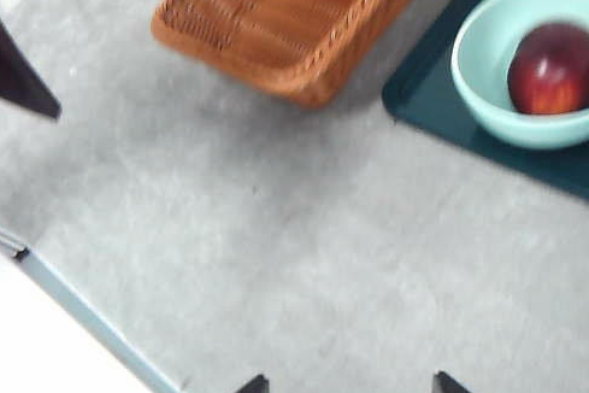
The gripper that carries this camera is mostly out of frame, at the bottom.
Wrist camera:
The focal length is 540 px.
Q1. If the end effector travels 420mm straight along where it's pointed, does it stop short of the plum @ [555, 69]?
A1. No.

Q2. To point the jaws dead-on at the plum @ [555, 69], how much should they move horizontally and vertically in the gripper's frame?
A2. 0.124m right, 0.061m up.

